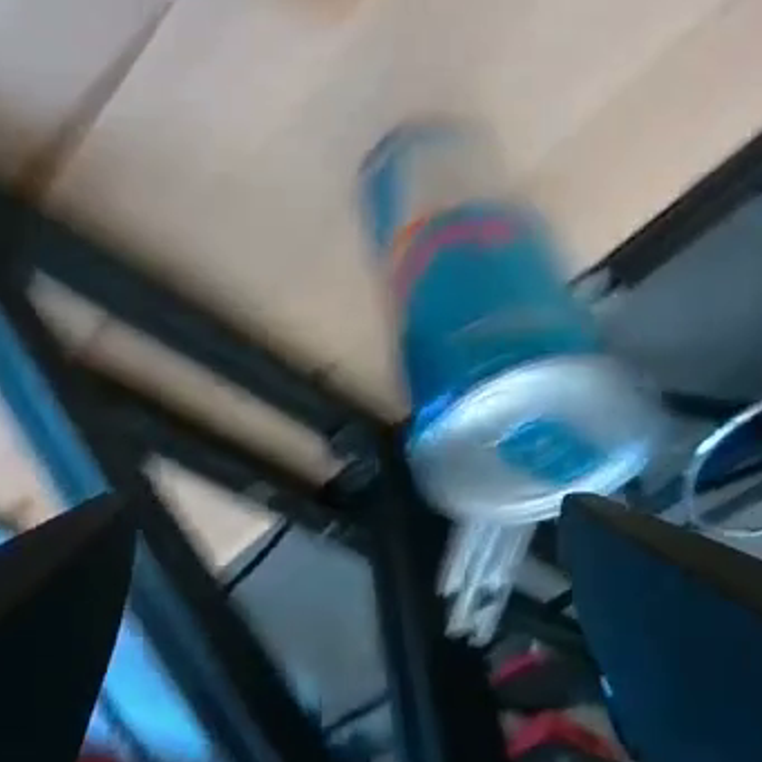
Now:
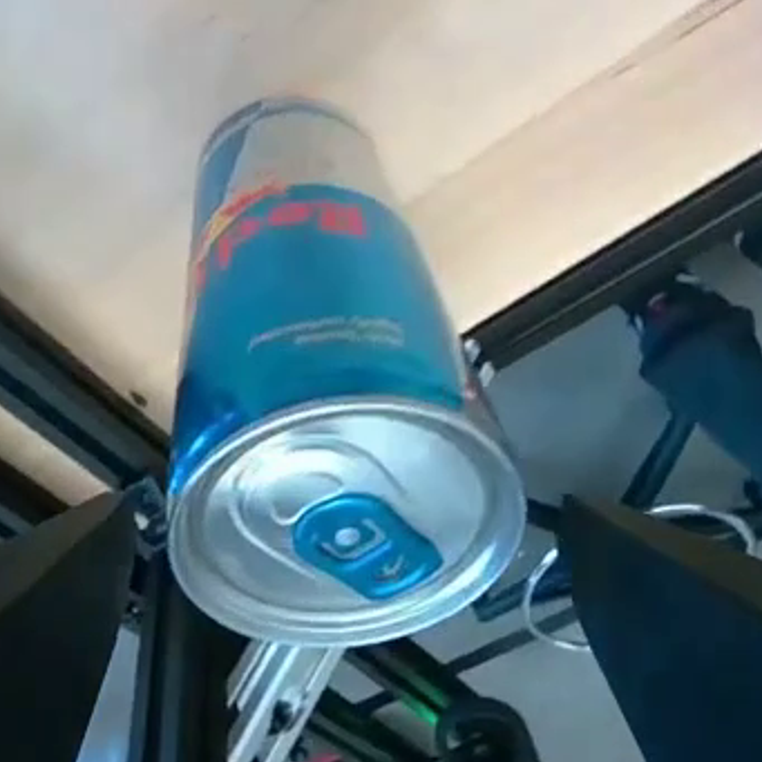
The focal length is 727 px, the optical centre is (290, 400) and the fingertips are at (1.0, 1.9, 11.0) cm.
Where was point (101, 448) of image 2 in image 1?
[308, 413]
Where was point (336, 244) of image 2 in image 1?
[494, 250]
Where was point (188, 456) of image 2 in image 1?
[427, 417]
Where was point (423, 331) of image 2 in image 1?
[569, 305]
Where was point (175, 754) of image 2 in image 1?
[414, 630]
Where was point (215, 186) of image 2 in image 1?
[382, 207]
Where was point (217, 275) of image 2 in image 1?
[414, 290]
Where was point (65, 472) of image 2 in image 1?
[275, 434]
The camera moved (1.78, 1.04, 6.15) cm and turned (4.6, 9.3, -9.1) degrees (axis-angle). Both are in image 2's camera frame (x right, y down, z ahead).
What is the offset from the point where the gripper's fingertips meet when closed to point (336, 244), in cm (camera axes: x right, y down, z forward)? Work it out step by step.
Same point in image 1: (494, 250)
Lens distortion: small
Corrected for the turn = (494, 250) rotated by (-4.6, -9.3, 9.1) degrees = (386, 337)
Disparity in y = 337 − 244 = 93 px
Pixels from centre = 337 − 400 = -63 px
Depth = (focal length × move down − pixels from centre × move ahead) ÷ disparity = (727 × 1.04 − (-63) × 6.15) ÷ 93 = (756.08 − (-387.45)) ÷ 93 = 1143.53 ÷ 93 = 12.3 cm
Right of the camera = (x − centre x) × depth ÷ focal length = (336 − 290) × 12.3 ÷ 727 = 0.8 cm
Down from the camera = (y − centre y) × depth ÷ focal length = (244 − 400) × 12.3 ÷ 727 = -2.6 cm
Offset = (right, down, depth) − fingertips = (0.8, -2.6, 12.3) − (1.0, 1.9, 11.0) = (-0.2, -4.5, 1.3) cm
Between the fingers? no
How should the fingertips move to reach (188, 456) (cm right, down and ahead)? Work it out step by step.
Same point in image 1: (427, 417)
Lens distortion: small
Corrected for the turn = (427, 417) rotated by (-4.6, -9.3, 9.1) degrees = (299, 487)
Disparity in x = 299 − 188 = 111 px
Pixels from centre = 299 − 290 = 9 px
Depth = (focal length × move right − pixels from centre × move ahead) ÷ disparity = (727 × 1.78 − 9 × 6.15) ÷ 111 = (1294.06 − 55.35) ÷ 111 = 1238.71 ÷ 111 = 11.2 cm
Right of the camera = (x − centre x) × depth ÷ focal length = (188 − 290) × 11.2 ÷ 727 = -1.6 cm
Down from the camera = (y − centre y) × depth ÷ focal length = (456 − 400) × 11.2 ÷ 727 = 0.9 cm
Offset = (right, down, depth) − fingertips = (-1.6, 0.9, 11.2) − (1.0, 1.9, 11.0) = (-2.6, -1.0, 0.2) cm
Between the fingers? maybe
